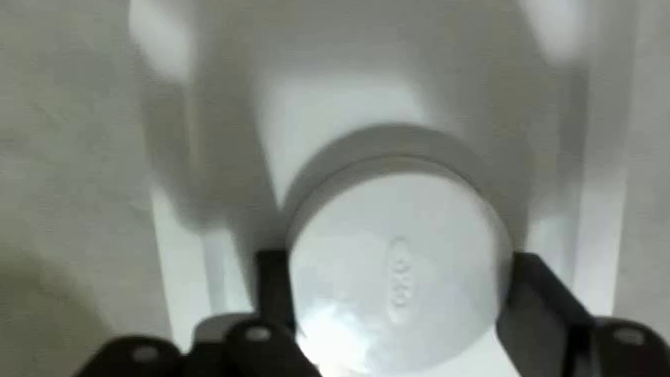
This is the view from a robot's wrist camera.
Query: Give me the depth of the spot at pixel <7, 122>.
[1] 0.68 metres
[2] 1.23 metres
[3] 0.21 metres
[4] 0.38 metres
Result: 4
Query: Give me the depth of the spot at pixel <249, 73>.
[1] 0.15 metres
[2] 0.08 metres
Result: 1
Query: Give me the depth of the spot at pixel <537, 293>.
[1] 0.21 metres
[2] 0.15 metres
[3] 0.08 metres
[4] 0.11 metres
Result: 2
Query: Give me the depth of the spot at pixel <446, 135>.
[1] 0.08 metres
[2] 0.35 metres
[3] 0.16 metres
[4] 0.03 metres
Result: 3
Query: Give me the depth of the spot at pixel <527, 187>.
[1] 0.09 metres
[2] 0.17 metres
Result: 2
